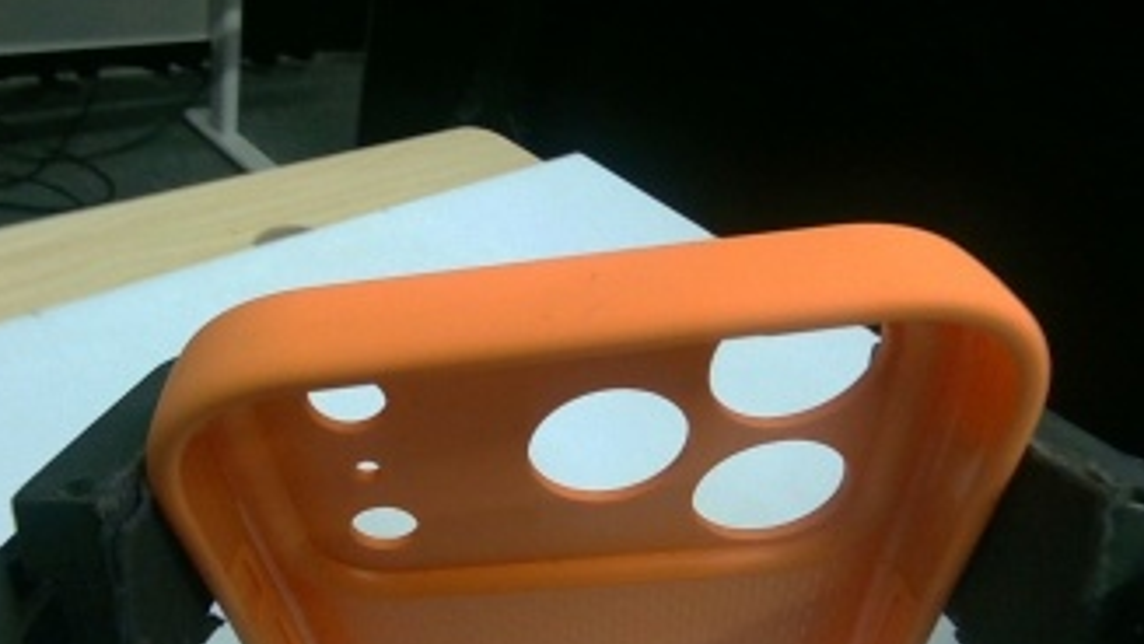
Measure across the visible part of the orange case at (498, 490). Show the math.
Real size: about 7.6 cm
Opposite edges: (159, 490), (998, 490)
Apparent size = 998 - 159 = 839 px
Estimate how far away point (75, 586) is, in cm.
6.6
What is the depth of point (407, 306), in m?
0.06
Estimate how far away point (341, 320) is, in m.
0.06
